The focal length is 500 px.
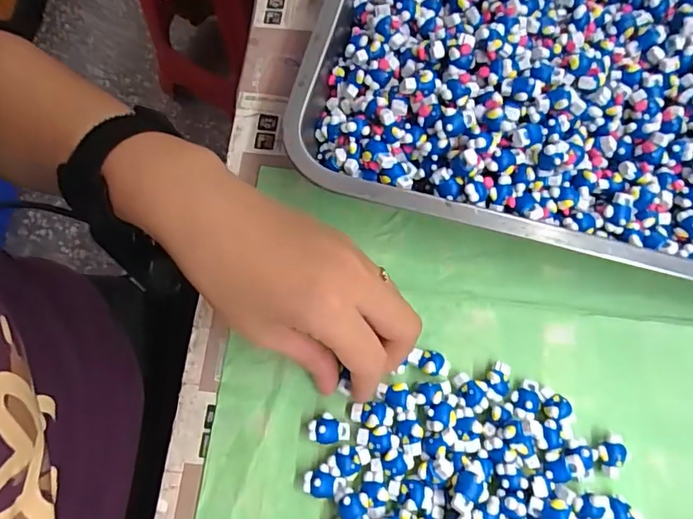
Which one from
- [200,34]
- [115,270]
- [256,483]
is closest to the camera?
[256,483]

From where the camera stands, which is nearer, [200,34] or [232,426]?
[232,426]

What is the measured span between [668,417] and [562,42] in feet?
0.732

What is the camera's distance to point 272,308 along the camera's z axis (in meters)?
0.216

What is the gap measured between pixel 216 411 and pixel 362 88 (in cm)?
20.2

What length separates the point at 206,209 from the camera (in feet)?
0.744

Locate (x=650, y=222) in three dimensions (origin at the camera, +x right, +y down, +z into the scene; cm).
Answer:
(17.3, -2.1, 28.2)

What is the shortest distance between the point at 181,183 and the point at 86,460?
0.158m

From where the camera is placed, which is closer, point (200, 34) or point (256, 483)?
point (256, 483)

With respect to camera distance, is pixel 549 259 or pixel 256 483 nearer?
pixel 256 483

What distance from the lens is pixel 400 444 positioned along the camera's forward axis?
259mm

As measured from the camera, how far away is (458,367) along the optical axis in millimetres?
281

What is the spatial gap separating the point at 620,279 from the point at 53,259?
15.75 inches

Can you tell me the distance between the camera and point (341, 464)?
25.2 centimetres

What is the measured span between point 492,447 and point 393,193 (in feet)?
0.467

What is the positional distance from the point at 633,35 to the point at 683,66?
0.126ft

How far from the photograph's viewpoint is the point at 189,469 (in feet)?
0.852

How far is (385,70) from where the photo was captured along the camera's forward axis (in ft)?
0.930

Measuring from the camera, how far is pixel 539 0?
303mm

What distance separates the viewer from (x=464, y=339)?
285 millimetres

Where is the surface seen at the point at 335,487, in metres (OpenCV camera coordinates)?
(-0.006, 0.116, 0.253)

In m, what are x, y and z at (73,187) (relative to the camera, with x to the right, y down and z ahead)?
(-0.143, -0.038, 0.260)

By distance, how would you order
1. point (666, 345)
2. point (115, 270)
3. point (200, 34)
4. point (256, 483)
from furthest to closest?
1. point (200, 34)
2. point (115, 270)
3. point (666, 345)
4. point (256, 483)
